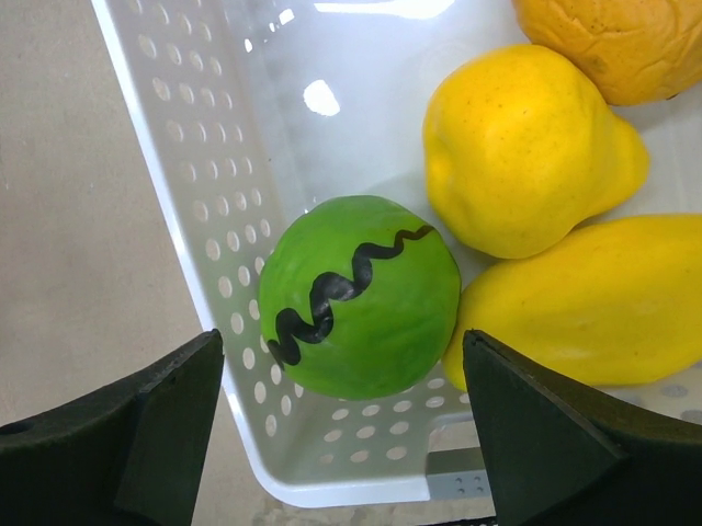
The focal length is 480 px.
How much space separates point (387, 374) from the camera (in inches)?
6.46

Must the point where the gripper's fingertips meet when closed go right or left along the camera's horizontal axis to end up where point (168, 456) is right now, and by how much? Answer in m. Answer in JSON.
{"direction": "left", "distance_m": 0.036}

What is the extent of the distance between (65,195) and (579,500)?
28.5 centimetres

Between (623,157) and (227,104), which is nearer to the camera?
(623,157)

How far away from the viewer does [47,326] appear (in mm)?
290

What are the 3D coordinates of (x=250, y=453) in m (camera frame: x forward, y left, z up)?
(0.178, 0.038, -0.072)

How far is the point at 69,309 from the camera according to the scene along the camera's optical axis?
284mm

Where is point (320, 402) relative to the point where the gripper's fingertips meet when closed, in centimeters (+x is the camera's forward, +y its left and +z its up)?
(8.0, 1.2, -3.9)

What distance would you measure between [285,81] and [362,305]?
0.416 feet

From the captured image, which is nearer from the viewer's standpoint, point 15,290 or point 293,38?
point 293,38

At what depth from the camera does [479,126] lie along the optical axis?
0.154 metres

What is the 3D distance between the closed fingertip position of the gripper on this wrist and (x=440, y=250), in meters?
0.054

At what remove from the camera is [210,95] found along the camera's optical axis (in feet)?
0.655

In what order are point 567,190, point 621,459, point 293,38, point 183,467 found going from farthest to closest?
point 293,38, point 567,190, point 183,467, point 621,459

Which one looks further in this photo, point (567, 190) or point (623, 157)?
point (623, 157)

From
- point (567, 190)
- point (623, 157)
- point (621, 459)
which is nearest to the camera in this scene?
point (621, 459)

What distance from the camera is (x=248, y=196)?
210 mm

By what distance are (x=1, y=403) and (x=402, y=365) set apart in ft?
0.977

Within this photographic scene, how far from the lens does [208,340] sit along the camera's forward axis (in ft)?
0.454

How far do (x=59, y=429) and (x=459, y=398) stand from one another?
0.549 ft

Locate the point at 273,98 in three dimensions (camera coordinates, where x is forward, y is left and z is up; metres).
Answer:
(0.228, 0.037, 0.079)

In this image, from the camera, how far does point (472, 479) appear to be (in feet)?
0.534

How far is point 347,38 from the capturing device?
0.706ft

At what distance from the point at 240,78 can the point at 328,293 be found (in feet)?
0.423

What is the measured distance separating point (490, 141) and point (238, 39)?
139 millimetres

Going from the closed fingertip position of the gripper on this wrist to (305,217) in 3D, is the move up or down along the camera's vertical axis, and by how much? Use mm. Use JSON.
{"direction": "up", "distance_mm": 45}

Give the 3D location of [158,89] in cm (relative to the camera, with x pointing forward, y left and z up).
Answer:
(16.7, 6.8, 6.1)
